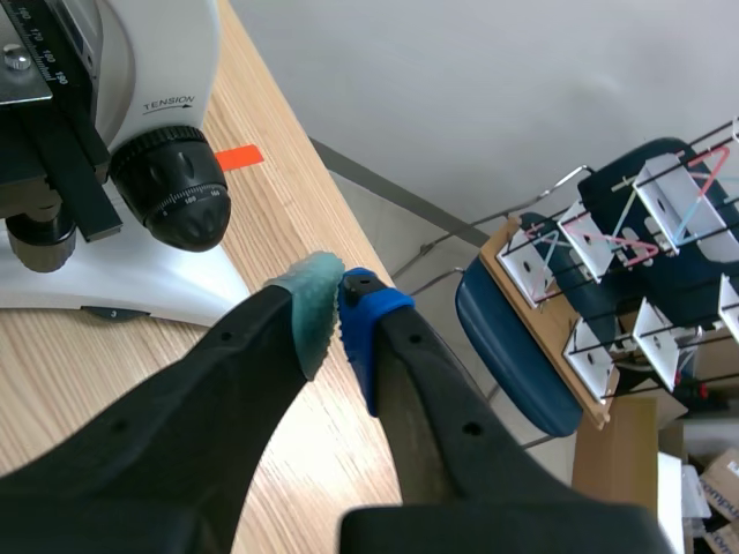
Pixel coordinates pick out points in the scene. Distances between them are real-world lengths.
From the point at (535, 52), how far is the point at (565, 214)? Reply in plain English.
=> The straight-line distance between the point at (535, 52) and the point at (565, 214) is 0.391 metres.
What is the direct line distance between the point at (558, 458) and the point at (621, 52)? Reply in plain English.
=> A straight line from the point at (558, 458) to the point at (621, 52) would be 1.374 metres long.
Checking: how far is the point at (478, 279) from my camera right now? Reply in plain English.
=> The point at (478, 279) lies at roughly 1.036 metres from the camera.
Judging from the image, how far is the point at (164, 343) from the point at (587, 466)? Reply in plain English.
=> The Euclidean distance from the point at (164, 343) to the point at (587, 466) measures 1.738 metres.
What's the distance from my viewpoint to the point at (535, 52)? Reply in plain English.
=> The point at (535, 52) sits 1.039 metres from the camera.
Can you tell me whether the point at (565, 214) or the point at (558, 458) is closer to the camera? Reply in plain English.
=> Of the point at (565, 214) and the point at (558, 458), nearest the camera position is the point at (565, 214).
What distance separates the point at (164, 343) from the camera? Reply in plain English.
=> From the viewpoint of this photo, the point at (164, 343) is 0.342 metres away.
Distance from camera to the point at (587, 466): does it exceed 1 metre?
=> Yes
